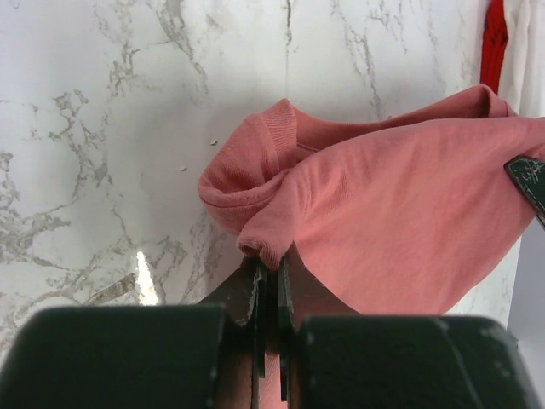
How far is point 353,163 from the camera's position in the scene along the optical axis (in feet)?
0.55

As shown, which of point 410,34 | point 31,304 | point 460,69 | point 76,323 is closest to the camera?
point 76,323

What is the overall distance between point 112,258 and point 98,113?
68 mm

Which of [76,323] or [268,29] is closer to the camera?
[76,323]

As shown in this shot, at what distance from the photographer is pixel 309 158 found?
0.16 meters

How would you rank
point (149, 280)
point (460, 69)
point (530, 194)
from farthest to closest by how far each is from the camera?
point (460, 69) > point (530, 194) > point (149, 280)

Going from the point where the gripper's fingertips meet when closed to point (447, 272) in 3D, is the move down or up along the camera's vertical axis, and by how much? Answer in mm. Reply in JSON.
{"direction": "down", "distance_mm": 30}

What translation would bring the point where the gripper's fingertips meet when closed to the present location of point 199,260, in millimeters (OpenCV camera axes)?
(-43, 13, 43)

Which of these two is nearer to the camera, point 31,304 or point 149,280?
point 31,304

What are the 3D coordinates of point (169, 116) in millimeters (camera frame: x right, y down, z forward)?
(-55, -45, 168)

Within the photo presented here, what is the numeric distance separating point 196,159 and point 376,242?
0.379 ft

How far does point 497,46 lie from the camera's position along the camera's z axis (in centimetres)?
34.7

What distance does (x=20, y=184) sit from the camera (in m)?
0.14

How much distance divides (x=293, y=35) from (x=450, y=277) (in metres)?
0.20

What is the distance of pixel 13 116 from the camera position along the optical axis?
0.428 feet

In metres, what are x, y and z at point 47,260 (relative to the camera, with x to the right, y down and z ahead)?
(-0.101, 0.024, 0.145)

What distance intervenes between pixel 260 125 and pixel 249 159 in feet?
0.05

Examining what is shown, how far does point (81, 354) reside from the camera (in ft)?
0.10

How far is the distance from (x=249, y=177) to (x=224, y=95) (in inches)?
2.55

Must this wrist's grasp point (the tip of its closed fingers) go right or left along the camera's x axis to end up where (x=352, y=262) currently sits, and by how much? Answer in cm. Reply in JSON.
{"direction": "right", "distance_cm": 4.6}

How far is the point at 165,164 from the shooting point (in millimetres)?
171

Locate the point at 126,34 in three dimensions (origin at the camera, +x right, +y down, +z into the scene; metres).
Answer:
(-0.068, -0.078, 0.150)

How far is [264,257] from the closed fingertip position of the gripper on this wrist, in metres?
0.04

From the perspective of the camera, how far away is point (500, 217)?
0.24m

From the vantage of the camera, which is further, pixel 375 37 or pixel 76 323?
pixel 375 37

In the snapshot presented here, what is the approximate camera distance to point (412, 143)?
0.607 ft

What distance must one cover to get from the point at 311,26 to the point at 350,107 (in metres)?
0.06
